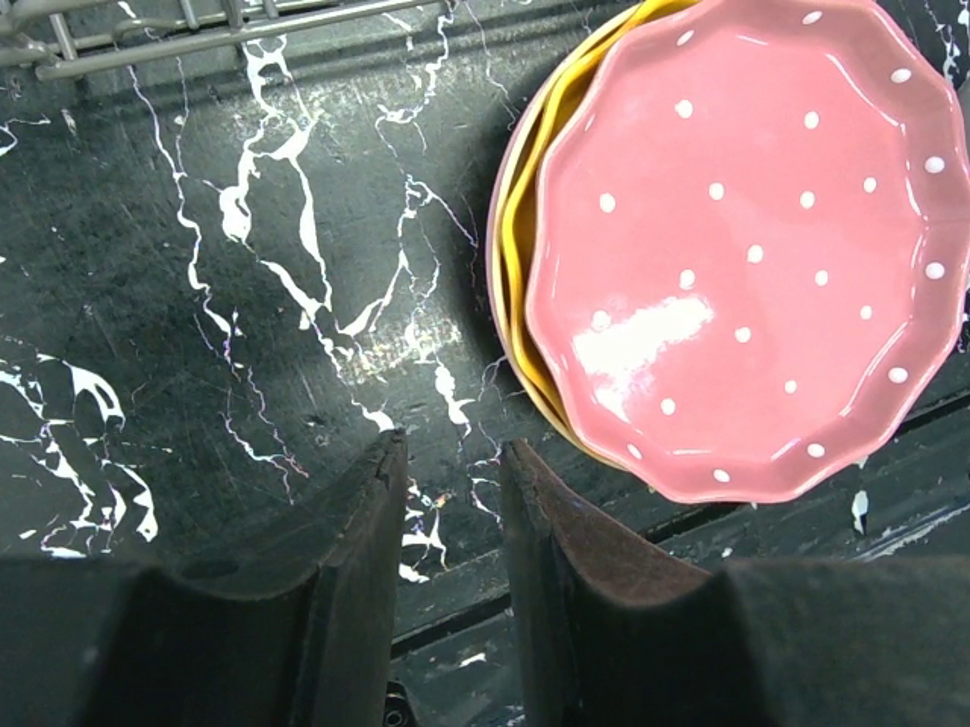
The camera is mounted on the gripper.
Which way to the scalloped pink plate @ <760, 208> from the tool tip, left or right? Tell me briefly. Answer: Confirmed: right.
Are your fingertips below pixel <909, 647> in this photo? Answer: No.
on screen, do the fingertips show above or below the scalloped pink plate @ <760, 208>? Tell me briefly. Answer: In the photo, the fingertips are below the scalloped pink plate @ <760, 208>.
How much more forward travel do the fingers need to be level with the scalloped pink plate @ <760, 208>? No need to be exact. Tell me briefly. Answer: Roughly 132 millimeters.
